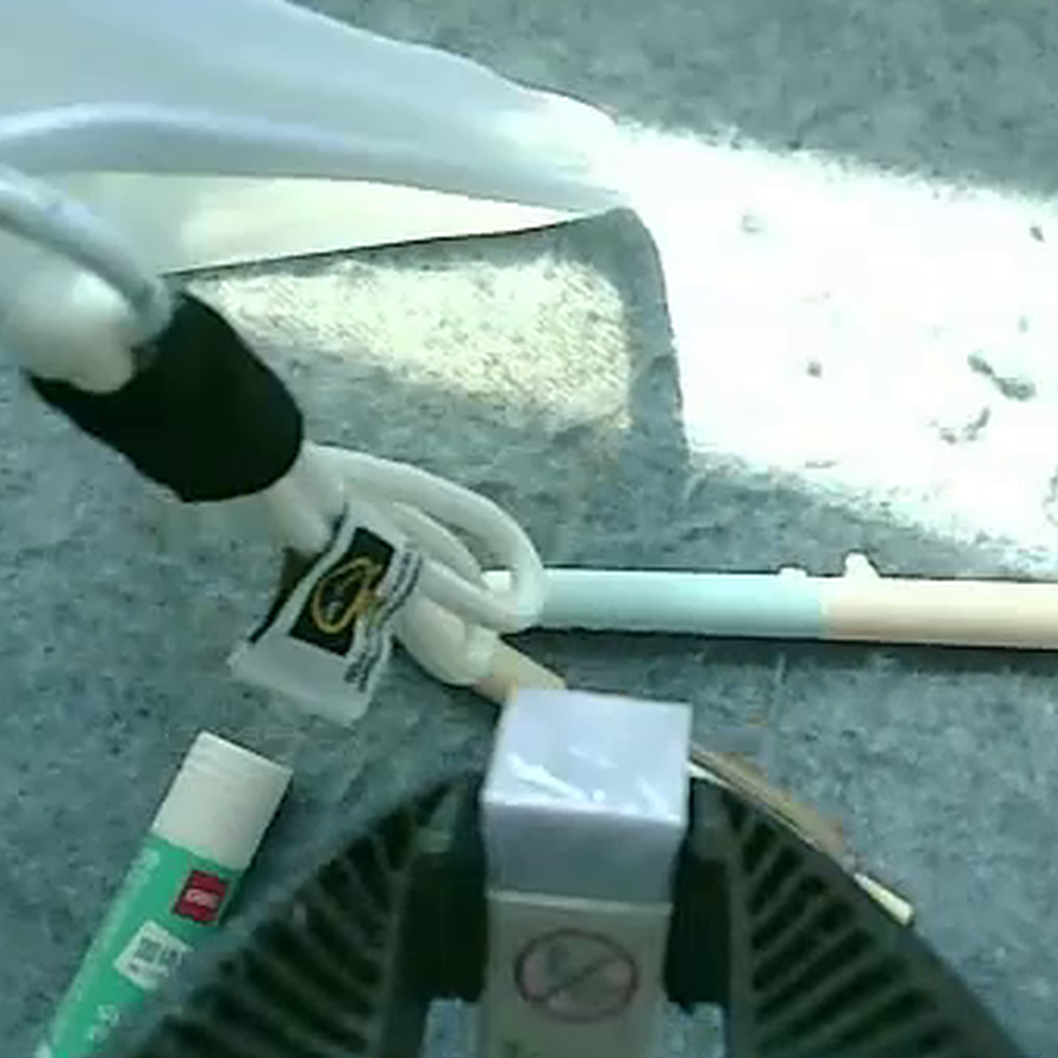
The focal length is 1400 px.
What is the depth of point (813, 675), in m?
0.269
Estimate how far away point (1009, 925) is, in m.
0.246
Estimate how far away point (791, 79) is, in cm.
32.0
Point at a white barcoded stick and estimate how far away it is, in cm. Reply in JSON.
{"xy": [560, 1037], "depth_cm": 12.4}
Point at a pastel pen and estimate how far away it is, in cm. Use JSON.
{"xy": [869, 610], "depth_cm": 26.2}
